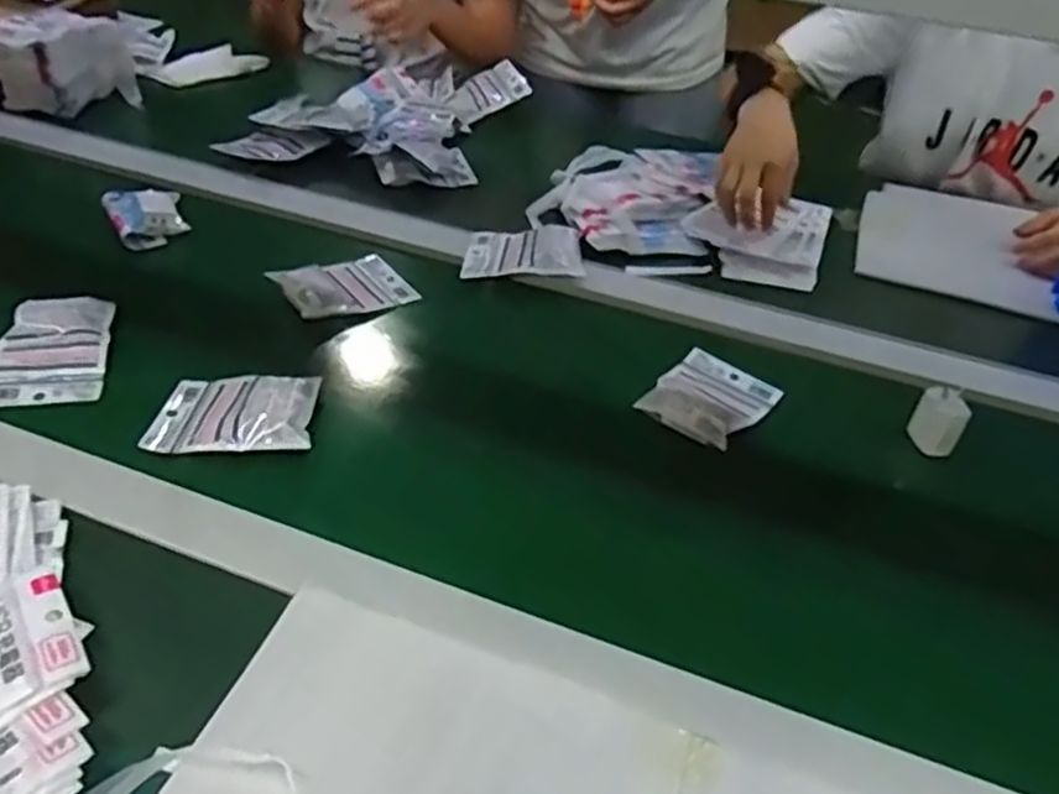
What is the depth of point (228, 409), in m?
0.685
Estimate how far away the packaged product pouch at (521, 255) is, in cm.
91.1
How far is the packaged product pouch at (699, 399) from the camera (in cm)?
76.1
